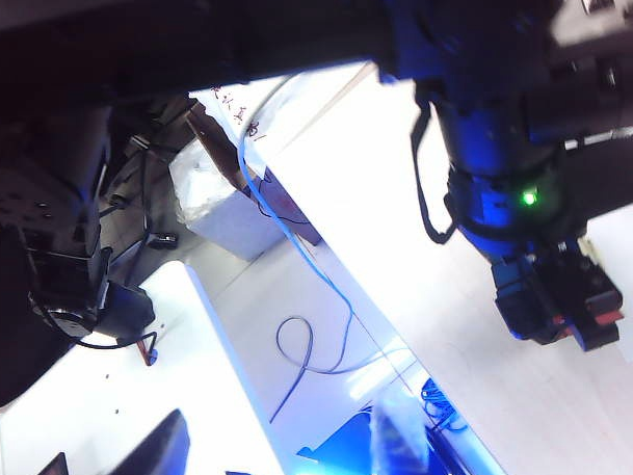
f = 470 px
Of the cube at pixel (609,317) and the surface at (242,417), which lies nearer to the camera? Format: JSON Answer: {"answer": "cube at pixel (609,317)"}
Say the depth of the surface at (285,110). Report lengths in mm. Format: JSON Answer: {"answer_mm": 605}
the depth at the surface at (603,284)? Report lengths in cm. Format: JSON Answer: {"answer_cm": 24.5}
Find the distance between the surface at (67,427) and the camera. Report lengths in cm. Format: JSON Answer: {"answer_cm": 57.2}
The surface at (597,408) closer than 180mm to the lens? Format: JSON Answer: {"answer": false}
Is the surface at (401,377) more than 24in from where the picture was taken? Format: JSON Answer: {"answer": true}
